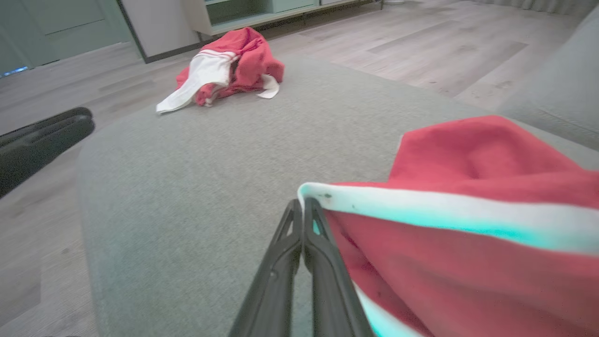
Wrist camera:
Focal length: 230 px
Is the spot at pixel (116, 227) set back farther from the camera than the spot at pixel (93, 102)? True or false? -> false
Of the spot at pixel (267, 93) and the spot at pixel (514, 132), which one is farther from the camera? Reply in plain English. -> Depth comparison of the spot at pixel (514, 132) and the spot at pixel (267, 93): the farther is the spot at pixel (267, 93).
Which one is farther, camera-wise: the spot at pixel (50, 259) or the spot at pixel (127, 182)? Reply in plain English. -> Of the spot at pixel (50, 259) and the spot at pixel (127, 182), the more remote from the camera is the spot at pixel (50, 259).
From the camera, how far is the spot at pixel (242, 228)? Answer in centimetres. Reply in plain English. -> The camera sees the spot at pixel (242, 228) at a depth of 19.1 centimeters.
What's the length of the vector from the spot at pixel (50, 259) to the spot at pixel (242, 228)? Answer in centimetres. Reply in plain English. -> The direct distance between the spot at pixel (50, 259) and the spot at pixel (242, 228) works out to 80.6 centimeters.
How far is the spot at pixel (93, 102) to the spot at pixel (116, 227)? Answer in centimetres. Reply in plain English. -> The spot at pixel (116, 227) lies at a distance from the spot at pixel (93, 102) of about 162.9 centimeters.
